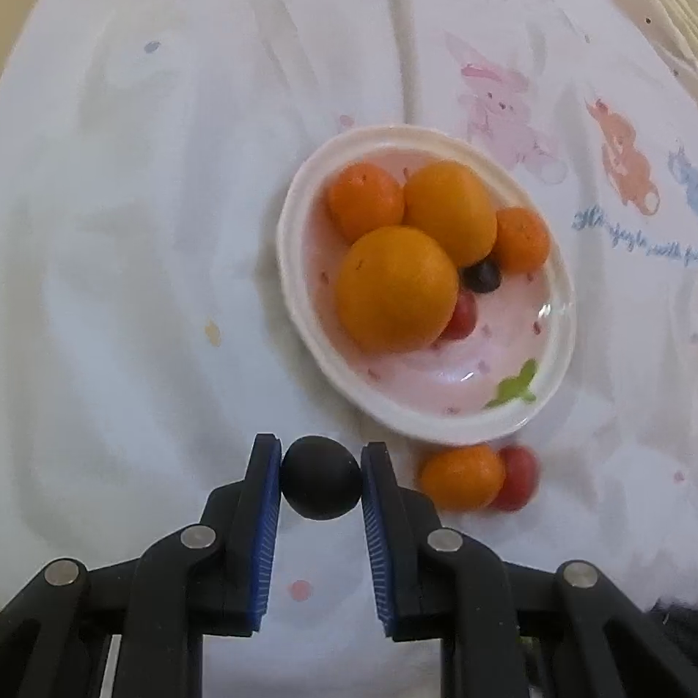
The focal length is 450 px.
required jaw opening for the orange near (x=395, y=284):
2 inches.
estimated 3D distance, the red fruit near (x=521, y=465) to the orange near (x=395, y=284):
5 inches.
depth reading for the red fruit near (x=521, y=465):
9 inches.
